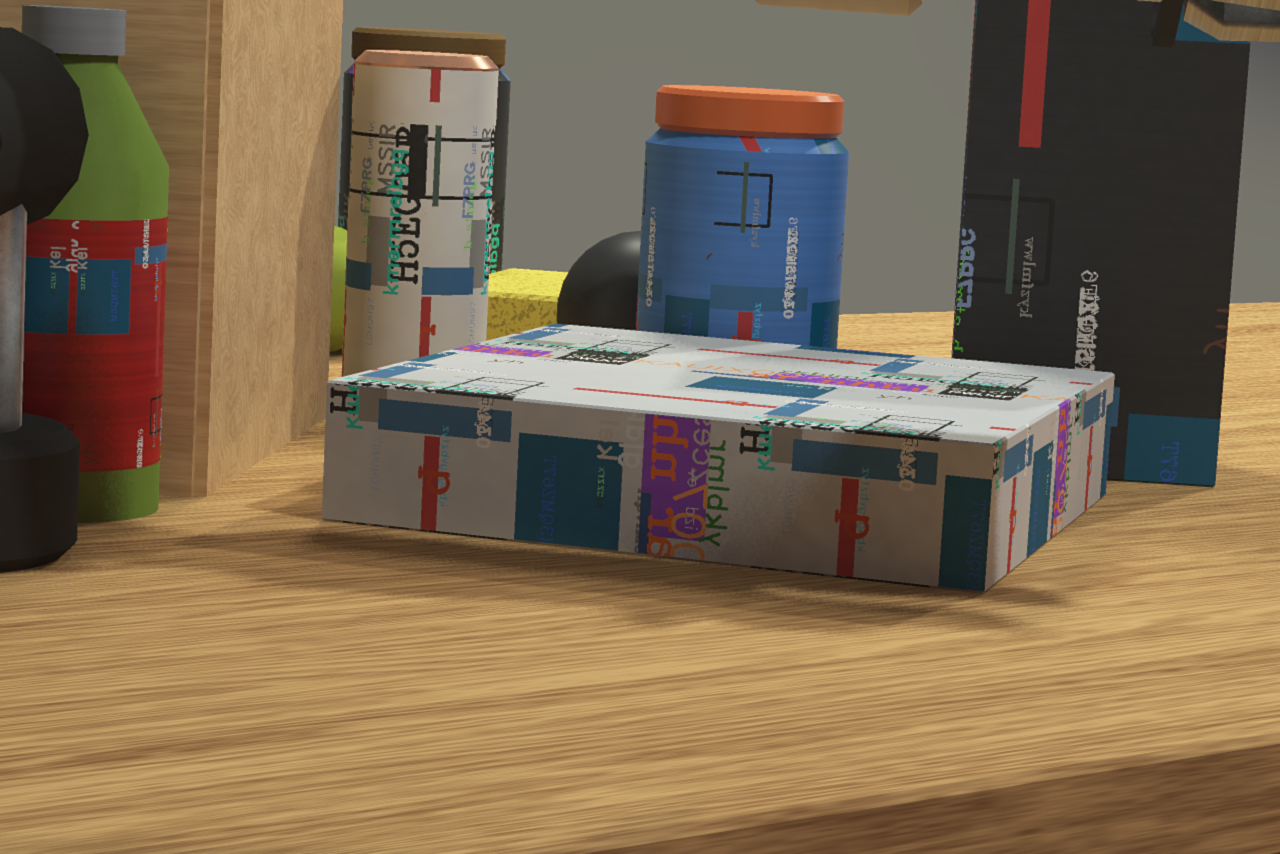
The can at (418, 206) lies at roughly 1121 millimeters from the camera.
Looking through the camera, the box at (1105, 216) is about 1073 millimeters away.
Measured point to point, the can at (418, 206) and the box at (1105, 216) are 246 millimeters apart.
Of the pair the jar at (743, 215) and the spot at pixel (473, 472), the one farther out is the jar at (743, 215).
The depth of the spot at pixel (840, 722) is 701 millimeters.
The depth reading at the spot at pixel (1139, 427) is 1082 millimeters.
